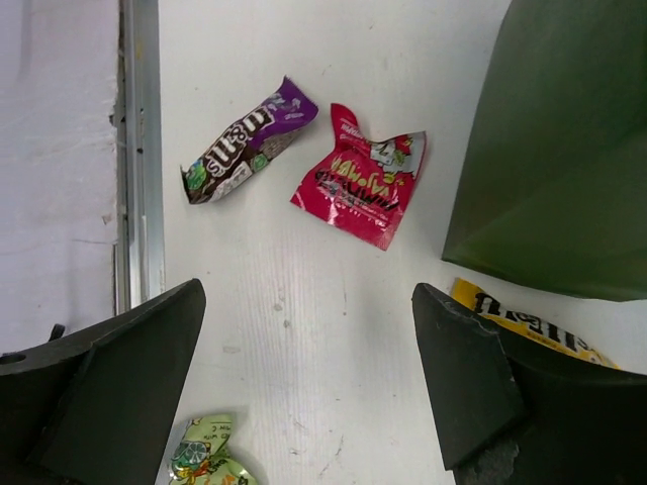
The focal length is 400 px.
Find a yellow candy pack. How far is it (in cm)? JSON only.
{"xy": [536, 328], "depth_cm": 26.2}
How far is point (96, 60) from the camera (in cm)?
38.3
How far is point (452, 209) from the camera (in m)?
0.310
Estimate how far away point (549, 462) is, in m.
0.065
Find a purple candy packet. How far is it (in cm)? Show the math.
Location: (255, 140)
Endpoints: (188, 198), (305, 95)
Apparent span = sqrt((305 - 188)**2 + (198 - 95)**2) = 156 px
Physical span ~ 12.6 cm
Distance = focal length * physical span / apparent span = 400 * 12.6 / 156 = 32.3 cm
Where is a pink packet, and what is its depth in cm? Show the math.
Location: (360, 187)
Endpoints: (326, 158), (412, 195)
Apparent span = sqrt((412 - 326)**2 + (195 - 158)**2) = 94 px
Physical span ~ 7.7 cm
Distance = focal length * physical span / apparent span = 400 * 7.7 / 94 = 32.8 cm
